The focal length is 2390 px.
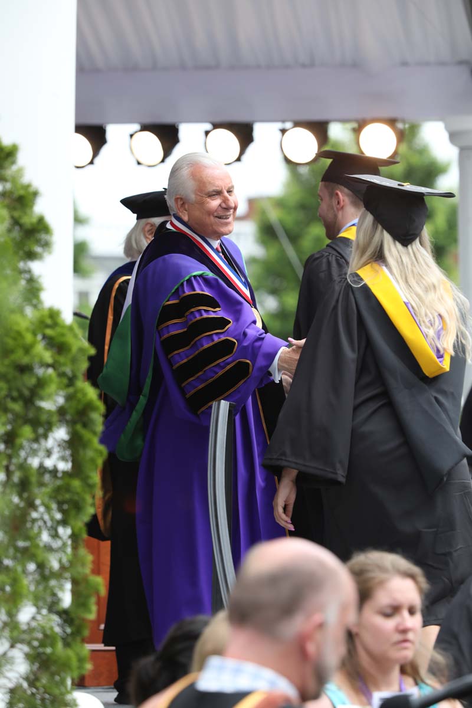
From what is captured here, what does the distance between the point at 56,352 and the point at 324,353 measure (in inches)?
121

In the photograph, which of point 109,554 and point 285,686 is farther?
point 109,554

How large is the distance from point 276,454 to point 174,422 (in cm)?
162

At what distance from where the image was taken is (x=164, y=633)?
30.6 feet

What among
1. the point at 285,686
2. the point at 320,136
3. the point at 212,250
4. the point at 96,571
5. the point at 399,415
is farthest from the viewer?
the point at 320,136

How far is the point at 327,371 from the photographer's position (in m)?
8.16

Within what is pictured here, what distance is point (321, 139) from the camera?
16797 mm

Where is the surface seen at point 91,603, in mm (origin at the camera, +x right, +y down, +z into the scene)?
(-323, 556, 5316)

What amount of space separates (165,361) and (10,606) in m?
4.43

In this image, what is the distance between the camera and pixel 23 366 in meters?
5.09

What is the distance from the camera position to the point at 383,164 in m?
11.2

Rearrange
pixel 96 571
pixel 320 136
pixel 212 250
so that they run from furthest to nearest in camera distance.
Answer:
pixel 320 136 > pixel 96 571 > pixel 212 250

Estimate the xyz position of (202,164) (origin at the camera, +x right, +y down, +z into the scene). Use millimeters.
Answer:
(-142, -795, 10008)

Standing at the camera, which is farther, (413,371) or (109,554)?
(109,554)

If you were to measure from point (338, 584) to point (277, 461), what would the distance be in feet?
14.0

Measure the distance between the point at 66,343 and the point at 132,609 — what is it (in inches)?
214

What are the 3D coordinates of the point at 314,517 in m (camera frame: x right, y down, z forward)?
(0.31, 0.65, 9.55)

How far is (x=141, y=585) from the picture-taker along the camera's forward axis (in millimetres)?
10703

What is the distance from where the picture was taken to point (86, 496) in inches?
206

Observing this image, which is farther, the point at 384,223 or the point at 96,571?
the point at 96,571

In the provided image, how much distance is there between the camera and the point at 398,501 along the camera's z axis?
812 centimetres

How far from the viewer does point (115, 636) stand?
10.5 meters

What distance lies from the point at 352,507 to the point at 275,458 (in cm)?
38
